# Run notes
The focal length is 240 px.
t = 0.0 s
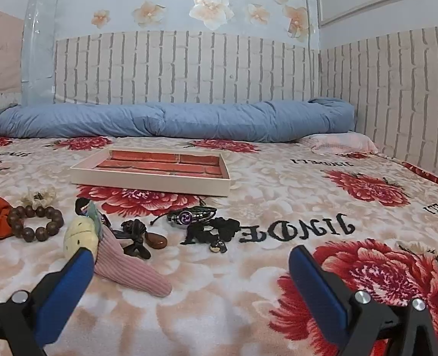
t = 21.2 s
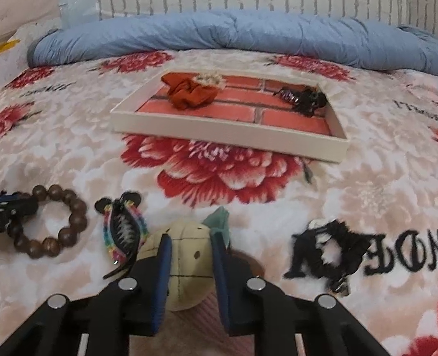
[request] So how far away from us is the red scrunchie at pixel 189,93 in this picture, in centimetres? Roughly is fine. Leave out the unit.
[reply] 37
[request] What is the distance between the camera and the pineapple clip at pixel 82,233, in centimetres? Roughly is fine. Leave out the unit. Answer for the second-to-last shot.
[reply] 19
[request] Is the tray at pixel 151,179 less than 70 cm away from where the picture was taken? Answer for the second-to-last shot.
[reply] Yes
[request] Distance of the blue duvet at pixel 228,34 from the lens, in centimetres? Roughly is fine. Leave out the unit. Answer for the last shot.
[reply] 73
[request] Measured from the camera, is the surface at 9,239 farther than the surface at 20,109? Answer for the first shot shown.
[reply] No
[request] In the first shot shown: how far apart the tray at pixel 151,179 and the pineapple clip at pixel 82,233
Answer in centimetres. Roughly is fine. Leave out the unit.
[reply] 24
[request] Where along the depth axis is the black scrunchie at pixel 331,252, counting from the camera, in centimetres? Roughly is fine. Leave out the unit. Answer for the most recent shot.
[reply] 19
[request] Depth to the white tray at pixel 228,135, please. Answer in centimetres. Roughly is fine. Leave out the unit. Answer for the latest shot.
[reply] 29
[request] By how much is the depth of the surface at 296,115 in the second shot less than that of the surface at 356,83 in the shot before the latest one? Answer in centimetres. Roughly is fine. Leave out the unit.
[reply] 73
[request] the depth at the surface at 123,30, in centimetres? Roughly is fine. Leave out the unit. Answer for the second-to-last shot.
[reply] 118
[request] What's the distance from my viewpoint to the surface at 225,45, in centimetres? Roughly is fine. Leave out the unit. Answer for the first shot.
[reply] 133
